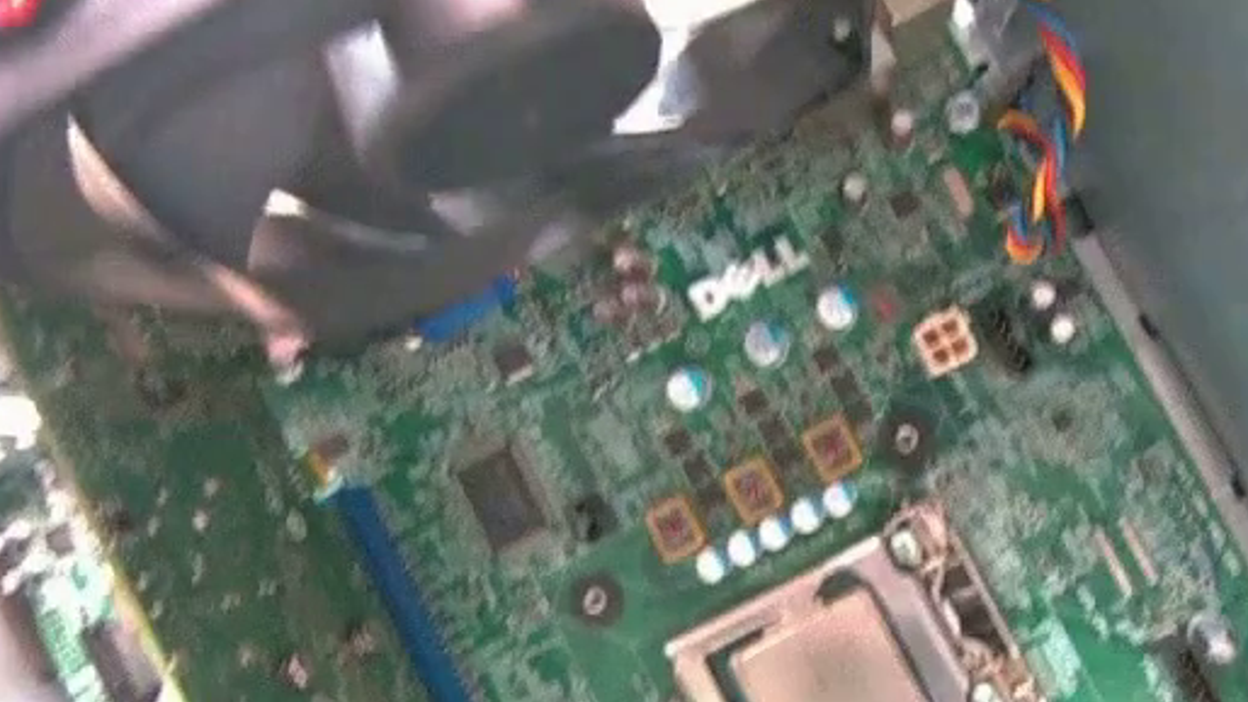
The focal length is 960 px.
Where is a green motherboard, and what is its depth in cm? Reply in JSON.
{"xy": [790, 460], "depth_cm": 20.5}
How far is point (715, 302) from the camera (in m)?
0.210
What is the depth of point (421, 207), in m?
0.140
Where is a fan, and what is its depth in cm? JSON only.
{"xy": [379, 64], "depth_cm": 9.8}
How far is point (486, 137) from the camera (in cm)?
11.2
